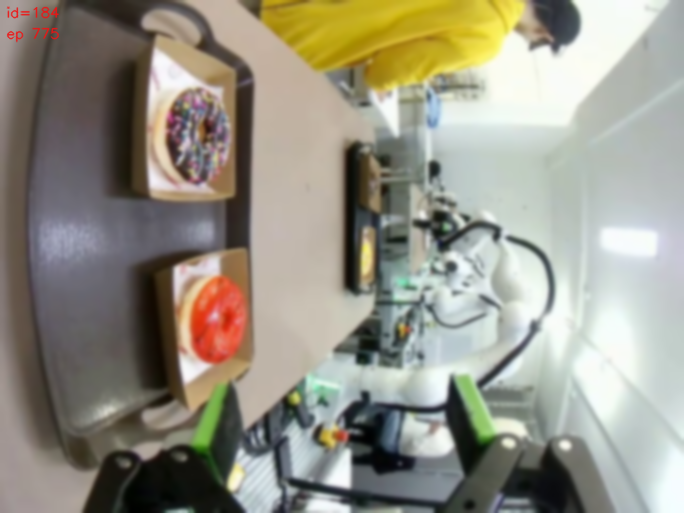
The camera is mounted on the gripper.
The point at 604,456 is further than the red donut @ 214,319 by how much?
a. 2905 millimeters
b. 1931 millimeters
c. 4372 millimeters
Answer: b
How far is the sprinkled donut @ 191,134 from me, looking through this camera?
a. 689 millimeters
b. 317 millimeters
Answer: b
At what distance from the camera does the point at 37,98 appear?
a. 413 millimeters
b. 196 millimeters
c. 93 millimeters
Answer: b
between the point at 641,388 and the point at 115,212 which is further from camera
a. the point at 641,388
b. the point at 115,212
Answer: a
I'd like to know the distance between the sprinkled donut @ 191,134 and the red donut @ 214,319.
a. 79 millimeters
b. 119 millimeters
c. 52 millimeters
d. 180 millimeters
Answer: d
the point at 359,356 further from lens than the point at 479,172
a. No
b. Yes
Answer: a
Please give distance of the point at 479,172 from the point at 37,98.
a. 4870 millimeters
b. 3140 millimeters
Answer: a
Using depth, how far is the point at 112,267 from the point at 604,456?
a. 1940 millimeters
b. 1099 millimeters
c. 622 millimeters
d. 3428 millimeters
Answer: d
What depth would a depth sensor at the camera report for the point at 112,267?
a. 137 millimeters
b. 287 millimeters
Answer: b
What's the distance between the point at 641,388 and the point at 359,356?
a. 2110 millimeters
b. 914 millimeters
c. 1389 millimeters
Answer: a
